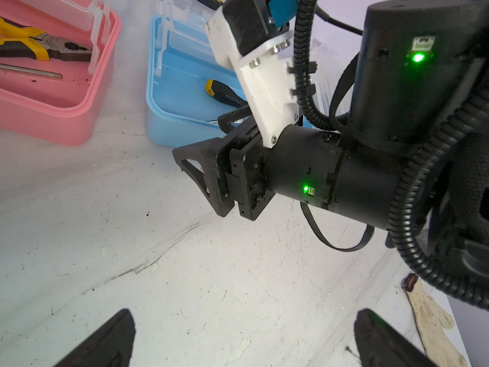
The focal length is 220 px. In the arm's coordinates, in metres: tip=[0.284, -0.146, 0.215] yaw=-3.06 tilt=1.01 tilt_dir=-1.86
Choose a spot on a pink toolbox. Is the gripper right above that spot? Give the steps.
Pink toolbox: pixel (40, 106)
Where the gripper would land: (161, 314)
Offset right in the image ≈ -0.140 m
Offset up in the image ≈ 0.155 m
Image right, in the arm's axes = (cos(yaw), sin(yaw)) = (cos(-3.06), sin(-3.06)) = (-0.997, -0.082)
Image up, in the arm's axes = (-sin(yaw), cos(yaw)) = (0.082, -0.997)
Move = offset right × image right + offset up × image up = -0.140 × (-0.997, -0.082) + 0.155 × (0.082, -0.997) = (0.152, -0.143) m
New position = tip + move = (0.284, -0.146) + (0.152, -0.143) = (0.436, -0.289) m
Distance to move = √(0.152² + (-0.143)²) = 0.209 m
Lined up (within 0.02 m)? 0.209 ≥ 0.02, so no
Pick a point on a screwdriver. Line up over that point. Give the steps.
Screwdriver: pixel (219, 90)
Where the gripper would land: (161, 314)
Offset right in the image ≈ 0.037 m
Offset up in the image ≈ 0.319 m
Image right, in the arm's axes = (cos(yaw), sin(yaw)) = (cos(-3.06), sin(-3.06)) = (-0.997, -0.082)
Image up, in the arm's axes = (-sin(yaw), cos(yaw)) = (0.082, -0.997)
Move = offset right × image right + offset up × image up = 0.037 × (-0.997, -0.082) + 0.319 × (0.082, -0.997) = (-0.011, -0.321) m
New position = tip + move = (0.284, -0.146) + (-0.011, -0.321) = (0.273, -0.467) m
Distance to move = √((-0.011)² + (-0.321)²) = 0.321 m
Lined up to begin with (within 0.02 m)? 0.321 ≥ 0.02, so no
